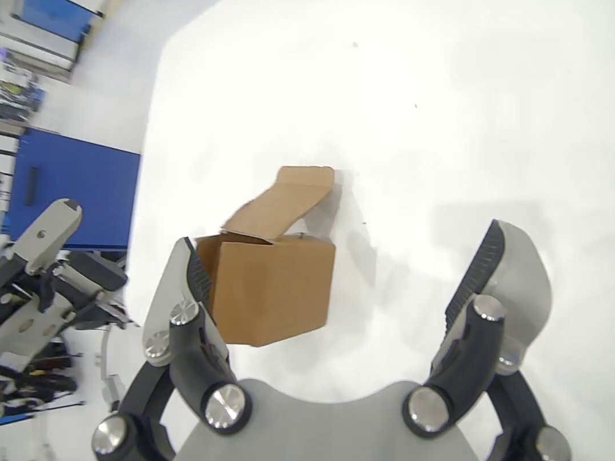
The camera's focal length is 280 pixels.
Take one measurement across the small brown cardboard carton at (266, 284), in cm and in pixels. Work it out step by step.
Physical size ≈ 13.7 cm
Edges: (265, 190), (267, 343)
Size in the image = √((267 - 265)² + (343 - 190)²) = 153 px
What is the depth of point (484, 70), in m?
0.207
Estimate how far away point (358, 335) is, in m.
0.242
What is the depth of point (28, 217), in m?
0.875
